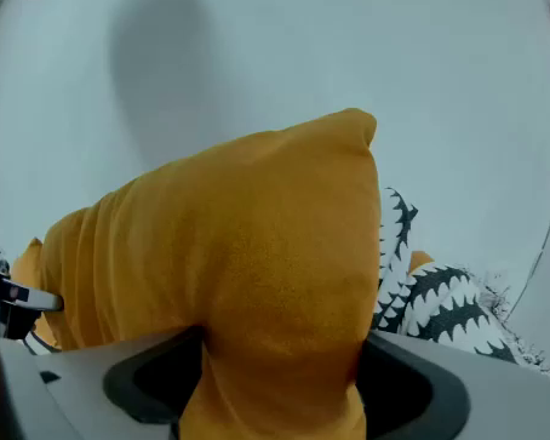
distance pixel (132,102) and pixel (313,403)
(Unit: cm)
44.1 cm
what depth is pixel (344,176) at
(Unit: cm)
7.5 cm
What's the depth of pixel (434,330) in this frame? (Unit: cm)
13.2 cm
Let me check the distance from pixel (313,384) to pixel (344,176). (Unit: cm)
9.0 cm
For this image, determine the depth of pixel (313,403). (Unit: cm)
5.8 cm
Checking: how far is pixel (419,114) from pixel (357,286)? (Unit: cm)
28.6 cm
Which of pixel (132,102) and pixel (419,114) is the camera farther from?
pixel (132,102)
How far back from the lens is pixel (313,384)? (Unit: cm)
5.8 cm
